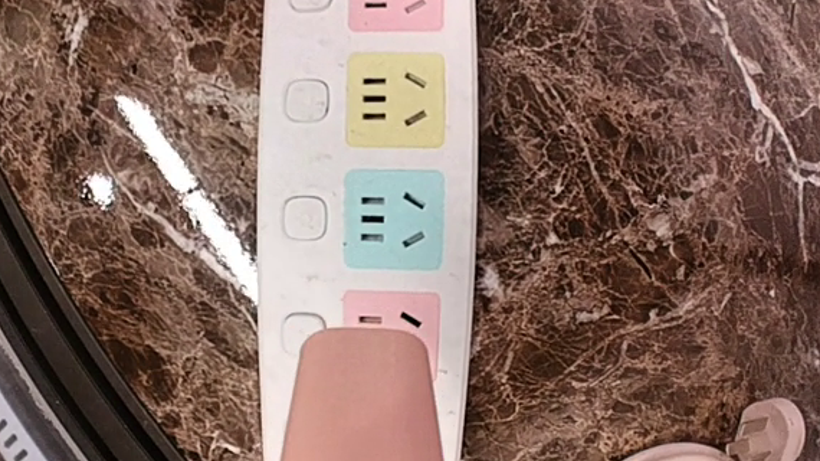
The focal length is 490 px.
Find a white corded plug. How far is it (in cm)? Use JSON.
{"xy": [767, 444], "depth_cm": 16.2}
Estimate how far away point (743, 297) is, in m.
0.184
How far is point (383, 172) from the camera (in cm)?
16.8
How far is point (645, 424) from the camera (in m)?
0.195
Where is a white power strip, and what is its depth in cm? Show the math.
Location: (367, 154)
Endpoints: (258, 183), (475, 183)
Apparent size = 475 - 258 = 217 px
Real size: about 7.6 cm
Depth = focal length * real size / apparent size = 490 * 7.6 / 217 = 17.2 cm
